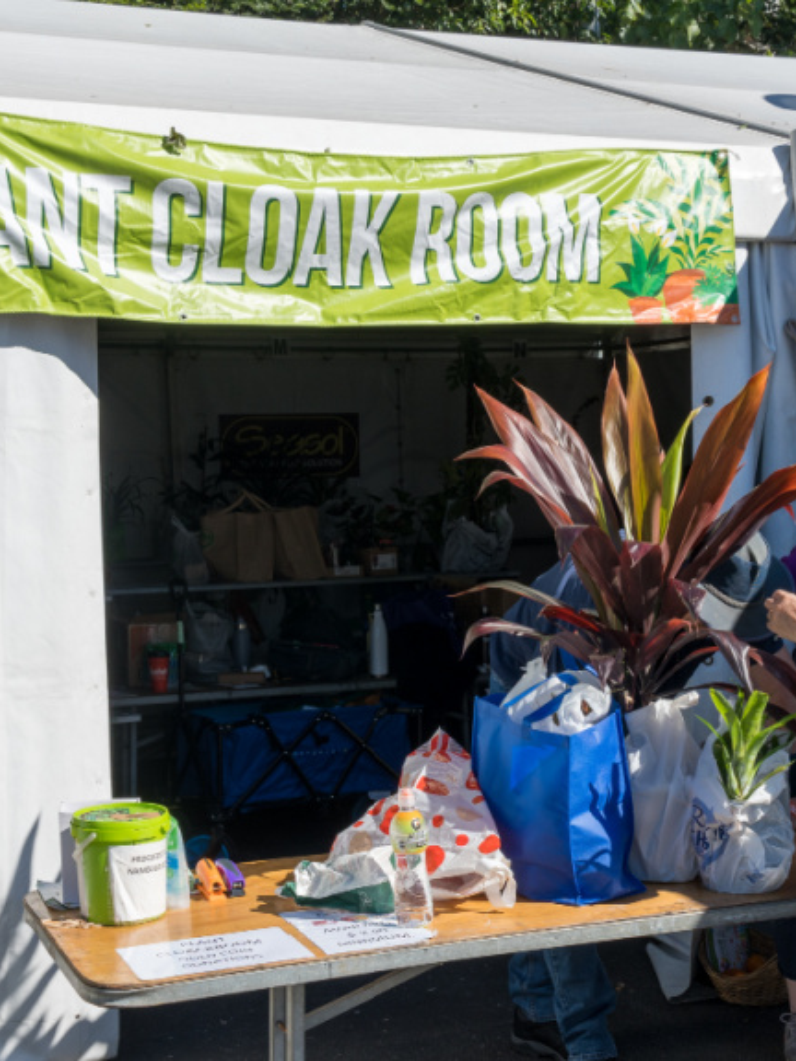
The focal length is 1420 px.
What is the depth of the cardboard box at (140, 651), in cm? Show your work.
Edges: (154, 615), (154, 691)
True span ~ 33.6 cm
Apparent span = 691 - 615 = 76 px
Depth = focal length * true span / apparent span = 1420 * 33.6 / 76 = 627.8 cm
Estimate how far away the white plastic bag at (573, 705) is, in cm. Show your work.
Edges: (513, 687), (609, 712)
True span ~ 20.1 cm
Apparent span = sqrt((609 - 513)**2 + (712 - 687)**2) = 99 px
Depth = focal length * true span / apparent span = 1420 * 20.1 / 99 = 288.3 cm
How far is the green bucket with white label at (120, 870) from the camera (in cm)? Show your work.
Edges: (120, 801), (120, 925)
True span ~ 24.8 cm
Apparent span = 925 - 801 = 124 px
Depth = focal length * true span / apparent span = 1420 * 24.8 / 124 = 284.0 cm
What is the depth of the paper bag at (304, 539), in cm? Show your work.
Edges: (301, 506), (301, 580)
True span ~ 36.6 cm
Apparent span = 580 - 506 = 74 px
Depth = focal length * true span / apparent span = 1420 * 36.6 / 74 = 702.3 cm
